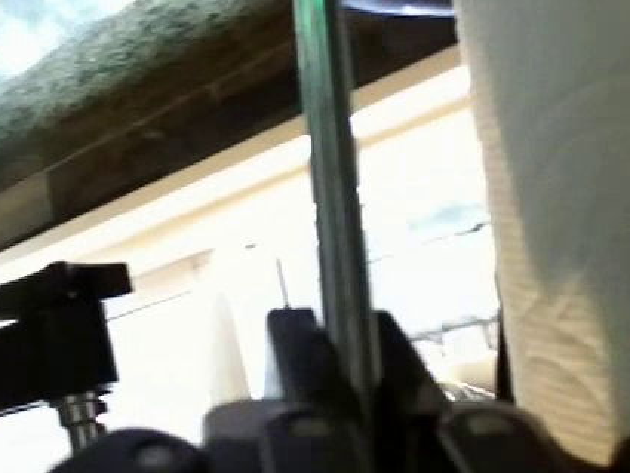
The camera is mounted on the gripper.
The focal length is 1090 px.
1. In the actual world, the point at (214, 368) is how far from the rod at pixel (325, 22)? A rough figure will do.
80 centimetres
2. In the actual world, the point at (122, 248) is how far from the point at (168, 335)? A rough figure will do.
9 centimetres
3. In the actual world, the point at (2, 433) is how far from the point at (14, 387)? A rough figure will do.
88 centimetres
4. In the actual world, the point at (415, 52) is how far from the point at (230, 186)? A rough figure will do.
19 centimetres
